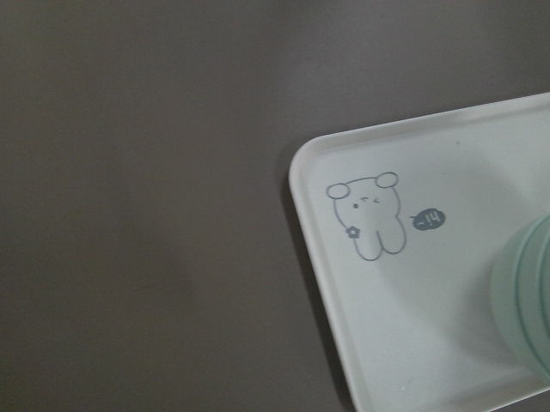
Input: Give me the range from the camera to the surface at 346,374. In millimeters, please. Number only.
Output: 277
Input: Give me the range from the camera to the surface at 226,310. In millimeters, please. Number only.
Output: 280
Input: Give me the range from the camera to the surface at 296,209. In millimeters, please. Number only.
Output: 301
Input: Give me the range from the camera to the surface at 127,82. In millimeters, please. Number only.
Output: 301
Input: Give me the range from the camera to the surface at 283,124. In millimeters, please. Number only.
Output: 313
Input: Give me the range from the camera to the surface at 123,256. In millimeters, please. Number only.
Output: 277
